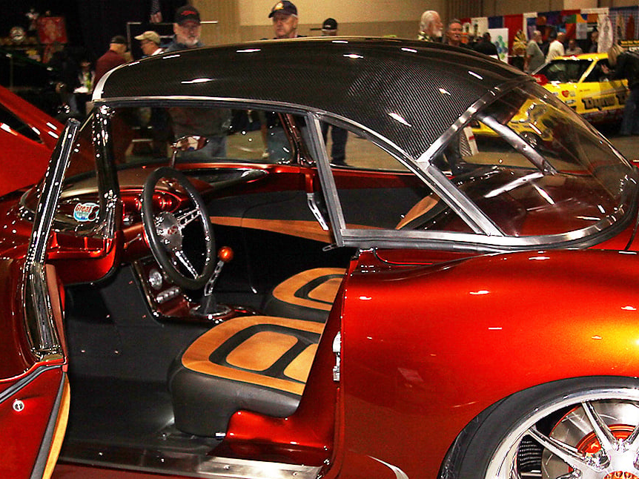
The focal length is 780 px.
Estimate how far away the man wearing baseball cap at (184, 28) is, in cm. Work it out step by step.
Edge pixels: (185, 5), (185, 49)
Physical size: about 30.3 cm
Apparent size = 49 - 5 = 44 px
Distance from the camera = focal length * physical size / apparent size = 780 * 30.3 / 44 = 537.1 cm
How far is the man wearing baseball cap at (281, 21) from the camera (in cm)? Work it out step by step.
Edge pixels: (283, 0), (283, 38)
Physical size: about 26.8 cm
Apparent size = 38 - 0 = 38 px
Distance from the camera = focal length * physical size / apparent size = 780 * 26.8 / 38 = 550.1 cm
